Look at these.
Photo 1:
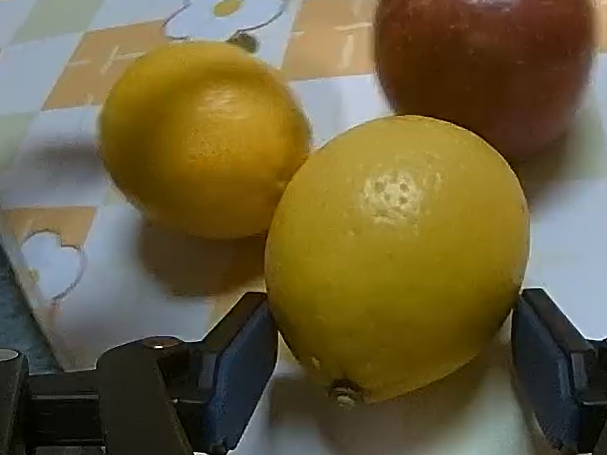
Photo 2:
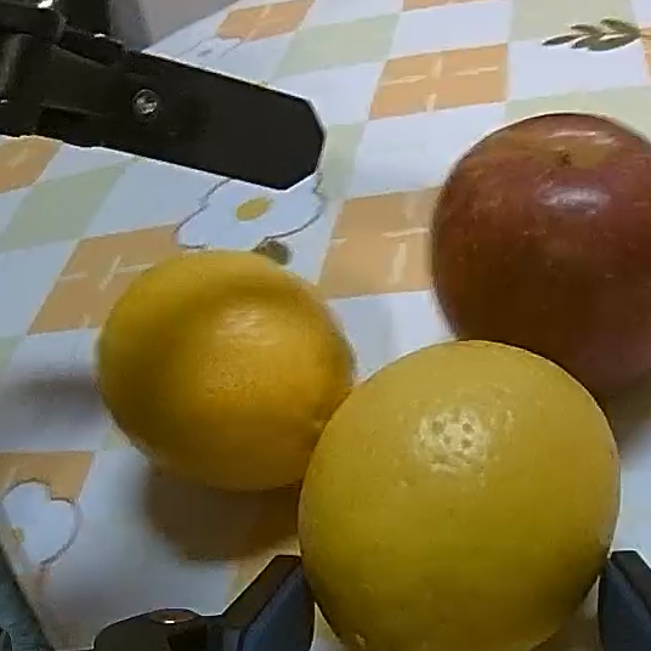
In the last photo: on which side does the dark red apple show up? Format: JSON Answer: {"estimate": "right"}
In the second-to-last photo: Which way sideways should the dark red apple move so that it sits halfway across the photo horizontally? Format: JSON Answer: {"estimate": "left"}
